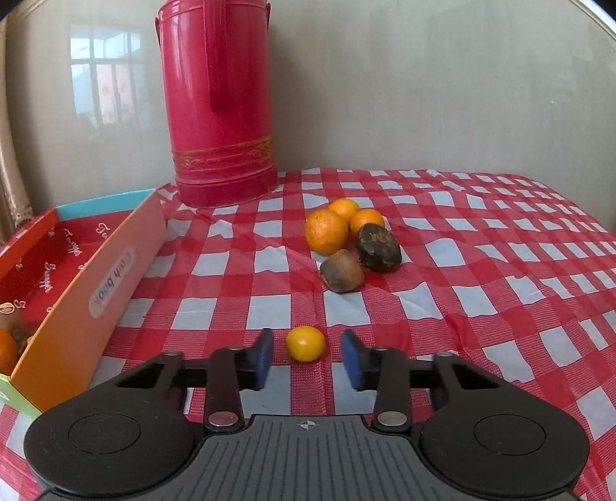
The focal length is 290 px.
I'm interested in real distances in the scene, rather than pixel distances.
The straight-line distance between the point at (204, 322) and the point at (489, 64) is 60.6 centimetres.
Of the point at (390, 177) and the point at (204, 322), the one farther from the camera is the point at (390, 177).
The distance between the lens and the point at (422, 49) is 35.3 centimetres.
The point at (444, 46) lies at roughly 34.6 centimetres from the camera.
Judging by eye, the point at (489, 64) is 35.5 centimetres from the camera.
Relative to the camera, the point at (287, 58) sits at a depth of 36.6 centimetres.
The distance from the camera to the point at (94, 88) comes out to 34.5 centimetres.
